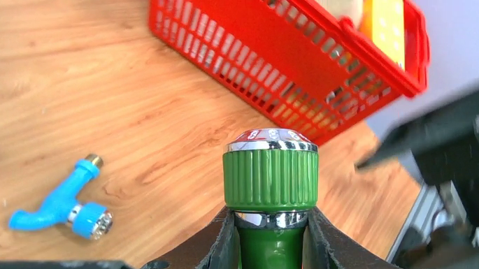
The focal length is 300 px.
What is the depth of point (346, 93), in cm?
48.0
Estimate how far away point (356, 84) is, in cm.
45.6
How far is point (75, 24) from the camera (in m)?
0.46
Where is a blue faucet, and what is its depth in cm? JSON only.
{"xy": [87, 216], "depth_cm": 31.5}
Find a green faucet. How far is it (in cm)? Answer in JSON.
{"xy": [270, 158], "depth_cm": 10.6}
